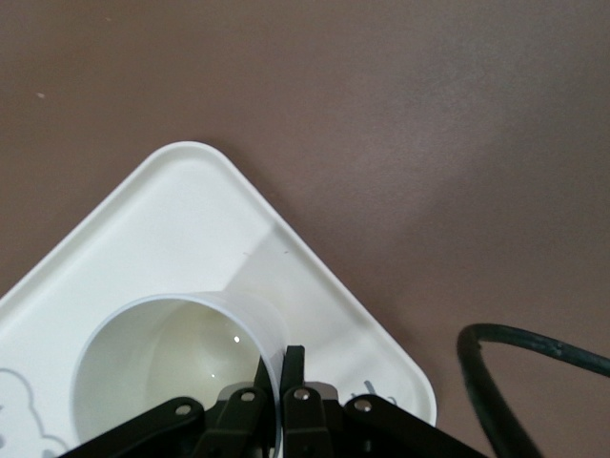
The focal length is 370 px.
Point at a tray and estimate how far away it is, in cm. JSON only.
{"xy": [185, 226], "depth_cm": 22.1}
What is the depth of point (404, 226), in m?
0.214
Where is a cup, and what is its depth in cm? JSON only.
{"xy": [166, 347], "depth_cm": 18.9}
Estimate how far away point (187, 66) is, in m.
0.228
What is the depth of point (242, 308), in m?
0.183
